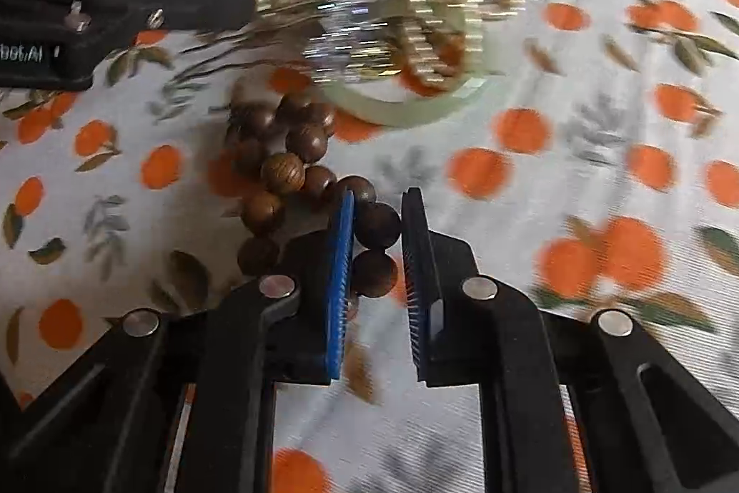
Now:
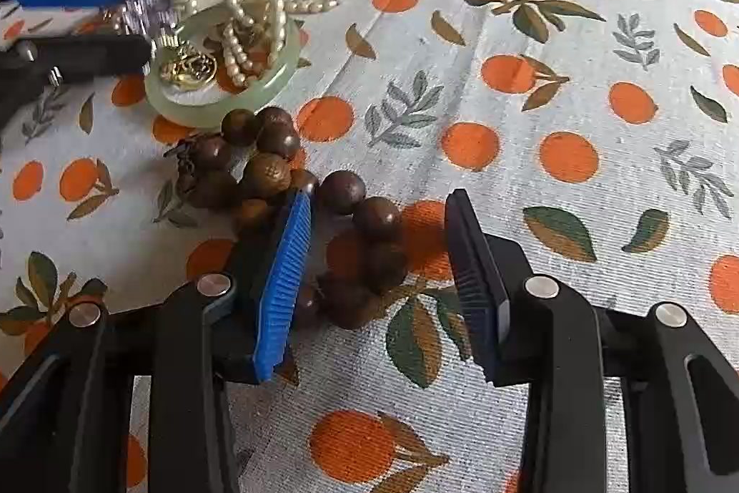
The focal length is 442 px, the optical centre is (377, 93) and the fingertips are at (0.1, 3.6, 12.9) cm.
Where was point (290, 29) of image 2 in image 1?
[483, 35]
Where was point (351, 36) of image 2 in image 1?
[536, 50]
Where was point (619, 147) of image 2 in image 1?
out of view
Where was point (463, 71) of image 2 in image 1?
[639, 97]
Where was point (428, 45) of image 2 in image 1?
[606, 67]
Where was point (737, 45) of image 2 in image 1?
out of view
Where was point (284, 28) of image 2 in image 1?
[480, 33]
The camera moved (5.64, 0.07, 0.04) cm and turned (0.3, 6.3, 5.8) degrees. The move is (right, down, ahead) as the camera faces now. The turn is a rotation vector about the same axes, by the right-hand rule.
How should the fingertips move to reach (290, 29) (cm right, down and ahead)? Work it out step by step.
Same point in image 1: (483, 35)
Lens distortion: small
Corrected for the turn = (483, 35) rotated by (-0.3, -6.3, -5.8) degrees = (427, 31)
Shift in x = 427 - 290 = 137 px
Pixels from centre = 427 - 377 = 50 px
Depth = (focal length * move right - pixels from centre * move ahead) / shift = (442 * 5.64 - 50 * 0.04) / 137 = (2492.88 - 2) / 137 = 2490.88 / 137 = 18.2 cm
Right of the camera = (x - centre x) * depth / focal length = (290 - 377) * 18.2 / 442 = -3.6 cm
Down from the camera = (y - centre y) * depth / focal length = (29 - 93) * 18.2 / 442 = -2.6 cm
Offset = (right, down, depth) - fingertips = (-3.6, -2.6, 18.2) - (0.1, 3.6, 12.9) = (-3.7, -6.2, 5.3) cm
Between the fingers? no
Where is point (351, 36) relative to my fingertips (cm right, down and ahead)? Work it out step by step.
Same point in image 1: (536, 50)
Lens distortion: small
Corrected for the turn = (536, 50) rotated by (-0.3, -6.3, -5.8) degrees = (478, 41)
Shift in x = 478 - 351 = 127 px
Pixels from centre = 478 - 377 = 101 px
Depth = (focal length * move right - pixels from centre * move ahead) / shift = (442 * 5.64 - 101 * 0.04) / 127 = (2492.88 - 4.04) / 127 = 2488.84 / 127 = 19.6 cm
Right of the camera = (x - centre x) * depth / focal length = (351 - 377) * 19.6 / 442 = -1.2 cm
Down from the camera = (y - centre y) * depth / focal length = (36 - 93) * 19.6 / 442 = -2.5 cm
Offset = (right, down, depth) - fingertips = (-1.2, -2.5, 19.6) - (0.1, 3.6, 12.9) = (-1.3, -6.1, 6.7) cm
Between the fingers? no
